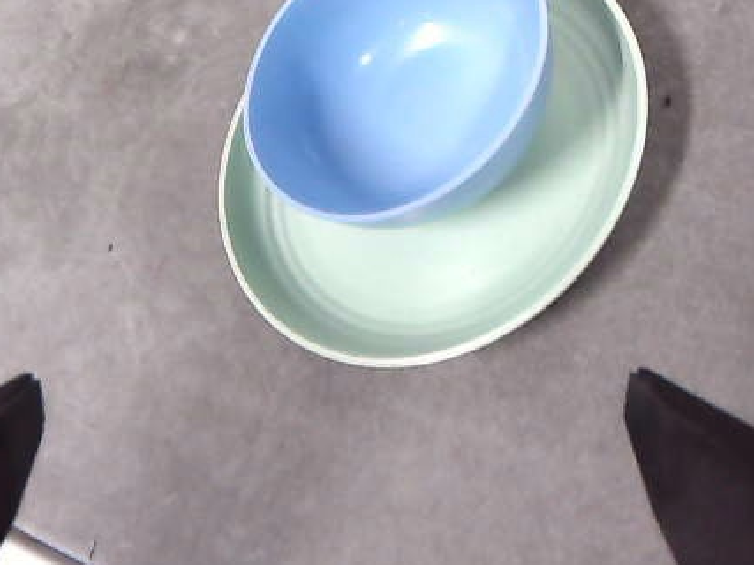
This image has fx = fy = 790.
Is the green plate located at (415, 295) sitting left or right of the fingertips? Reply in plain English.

Horizontally, the green plate located at (415, 295) is offset from the gripper to the right.

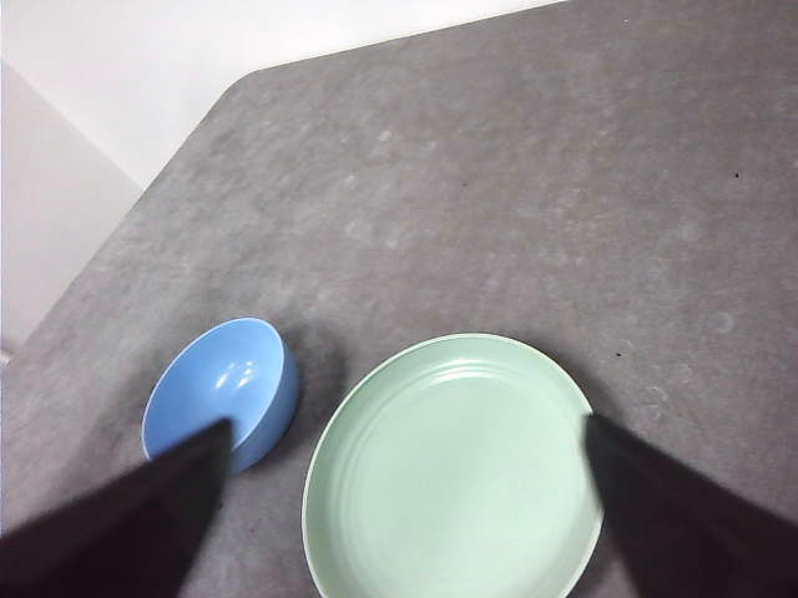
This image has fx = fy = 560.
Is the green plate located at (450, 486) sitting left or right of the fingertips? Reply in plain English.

Horizontally, the green plate located at (450, 486) is offset from the gripper to the right.

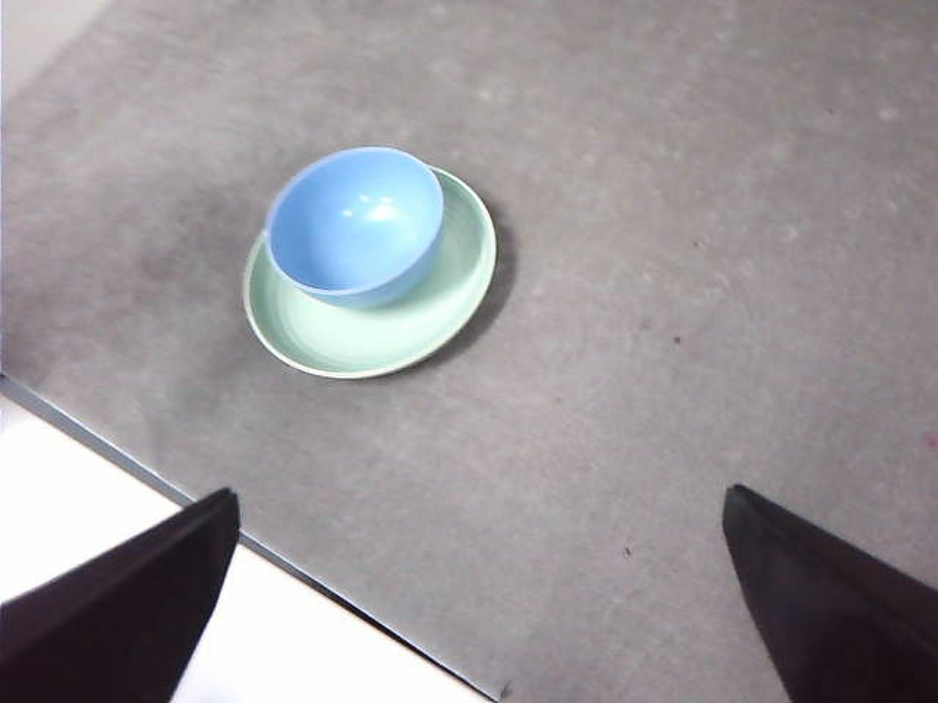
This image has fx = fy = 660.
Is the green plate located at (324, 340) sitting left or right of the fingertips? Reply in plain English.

Horizontally, the green plate located at (324, 340) is offset from the gripper to the left.

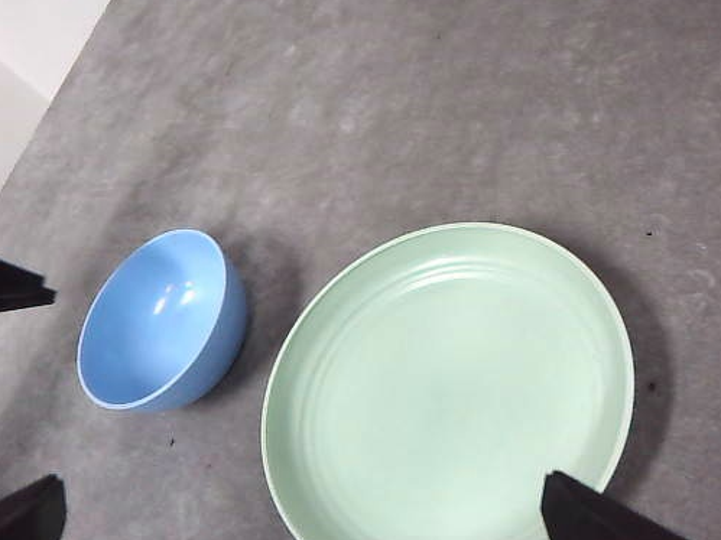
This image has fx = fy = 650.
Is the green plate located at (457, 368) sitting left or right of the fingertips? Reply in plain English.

Horizontally, the green plate located at (457, 368) is offset from the gripper to the right.

